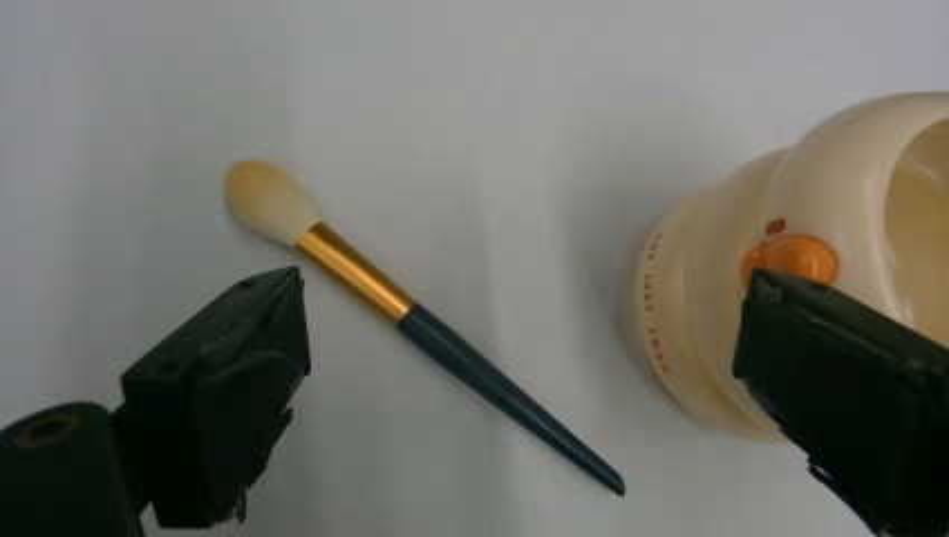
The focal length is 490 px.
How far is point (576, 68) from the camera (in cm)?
22.1
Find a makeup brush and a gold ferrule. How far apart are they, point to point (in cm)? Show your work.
Makeup brush: at (267, 200), depth: about 17.0 cm
Gold ferrule: at (325, 247), depth: about 17.3 cm
Difference across the image: about 2.6 cm
Depth difference = 17.3 - 17.0 = 0.3 cm
Straight-line distance = sqrt(difference across the image^2 + depth difference^2) = sqrt(2.6^2 + 0.3^2) = 2.6 cm
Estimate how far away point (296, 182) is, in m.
0.18
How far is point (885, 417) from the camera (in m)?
0.06
